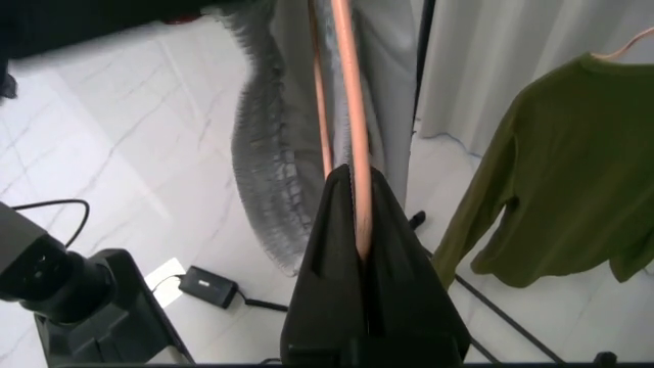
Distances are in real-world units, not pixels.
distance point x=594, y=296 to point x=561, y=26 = 0.88 m
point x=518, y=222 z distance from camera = 0.58 m
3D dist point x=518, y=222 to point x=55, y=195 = 1.88 m
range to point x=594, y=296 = 1.09 m
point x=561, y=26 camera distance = 0.95 m
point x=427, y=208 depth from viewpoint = 1.37 m
